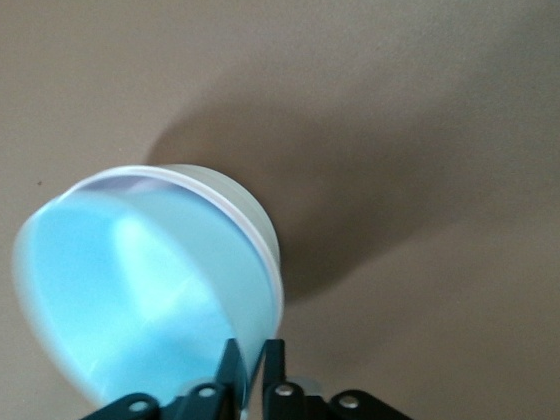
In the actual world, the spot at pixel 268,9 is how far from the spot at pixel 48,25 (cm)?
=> 12.3 cm.
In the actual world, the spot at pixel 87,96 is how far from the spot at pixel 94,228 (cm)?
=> 8.6 cm.
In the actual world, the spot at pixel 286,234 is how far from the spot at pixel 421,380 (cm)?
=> 12.7 cm.
